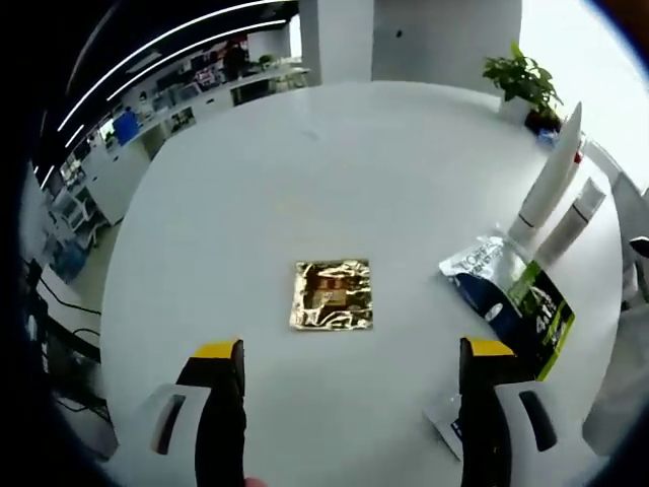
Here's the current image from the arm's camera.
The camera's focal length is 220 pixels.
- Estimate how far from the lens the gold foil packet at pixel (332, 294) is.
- ~17.0 centimetres
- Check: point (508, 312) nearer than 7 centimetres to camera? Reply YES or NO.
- NO
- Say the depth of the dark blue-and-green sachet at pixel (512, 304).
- ~14.8 centimetres
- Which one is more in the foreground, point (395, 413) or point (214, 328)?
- point (395, 413)
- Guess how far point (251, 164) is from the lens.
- ~30.2 centimetres
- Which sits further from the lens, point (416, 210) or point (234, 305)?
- point (416, 210)
